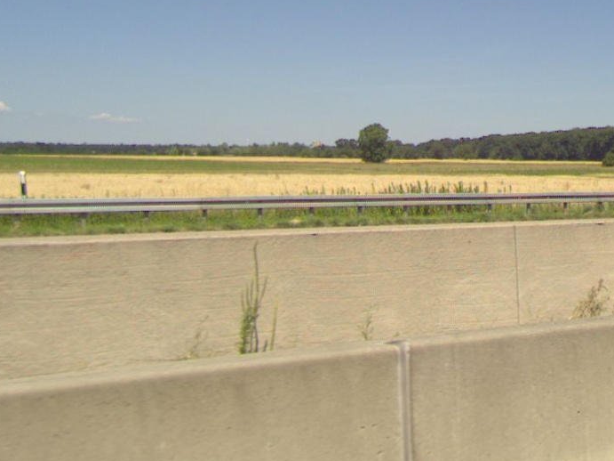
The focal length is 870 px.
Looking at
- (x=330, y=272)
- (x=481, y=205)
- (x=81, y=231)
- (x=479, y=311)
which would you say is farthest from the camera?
(x=481, y=205)

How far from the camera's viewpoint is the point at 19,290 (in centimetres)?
458

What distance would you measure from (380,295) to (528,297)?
1033 millimetres

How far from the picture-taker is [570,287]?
18.5 feet

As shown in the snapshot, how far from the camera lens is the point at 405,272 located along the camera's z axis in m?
5.25

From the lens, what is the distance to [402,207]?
23.9 metres

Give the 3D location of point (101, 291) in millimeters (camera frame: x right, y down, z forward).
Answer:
(-981, 277, 4690)

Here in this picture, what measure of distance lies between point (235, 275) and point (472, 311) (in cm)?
152

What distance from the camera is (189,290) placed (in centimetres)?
482

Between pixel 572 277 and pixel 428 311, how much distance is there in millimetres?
1096

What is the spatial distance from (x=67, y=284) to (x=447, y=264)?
2.10m

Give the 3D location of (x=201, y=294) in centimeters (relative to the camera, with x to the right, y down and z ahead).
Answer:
(-53, 31, 487)

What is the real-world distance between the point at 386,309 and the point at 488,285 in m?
0.70

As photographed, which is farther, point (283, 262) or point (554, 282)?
point (554, 282)

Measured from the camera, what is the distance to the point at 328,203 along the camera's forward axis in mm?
26074

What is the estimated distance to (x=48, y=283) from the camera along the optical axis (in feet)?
15.1

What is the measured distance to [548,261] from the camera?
5.61m

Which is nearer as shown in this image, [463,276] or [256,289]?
[256,289]

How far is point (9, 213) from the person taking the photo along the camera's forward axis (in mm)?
11004

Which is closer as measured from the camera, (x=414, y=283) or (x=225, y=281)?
(x=225, y=281)

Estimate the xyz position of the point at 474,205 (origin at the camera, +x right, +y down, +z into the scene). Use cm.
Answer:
(473, -66, 2435)

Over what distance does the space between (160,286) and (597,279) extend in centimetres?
283

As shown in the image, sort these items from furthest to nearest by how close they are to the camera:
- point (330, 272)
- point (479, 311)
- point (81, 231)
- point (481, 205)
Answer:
point (481, 205) > point (479, 311) > point (330, 272) > point (81, 231)
